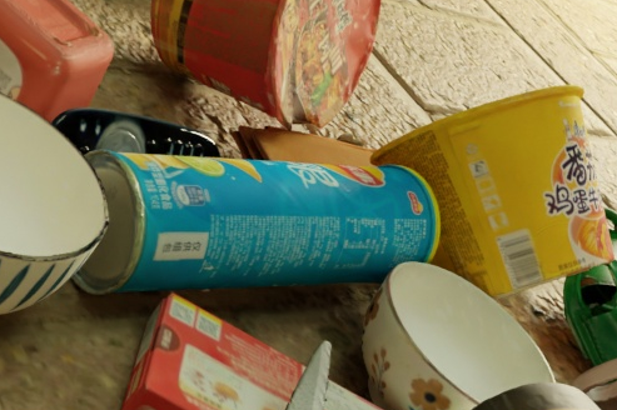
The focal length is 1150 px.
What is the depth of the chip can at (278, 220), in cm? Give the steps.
Edges: (108, 220), (438, 239)
Real size across the view ≈ 17.5 cm
Size in the image = √((438 - 108)² + (239 - 220)²) = 331 px
Depth = focal length × real size / size in the image = 1150 × 17.5 / 331 = 60.8 cm
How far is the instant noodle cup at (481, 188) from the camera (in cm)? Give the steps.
Edges: (373, 162), (583, 94)
Real size across the view ≈ 13.7 cm
Size in the image = √((583 - 373)² + (162 - 94)²) = 221 px
Depth = focal length × real size / size in the image = 1150 × 13.7 / 221 = 71.3 cm
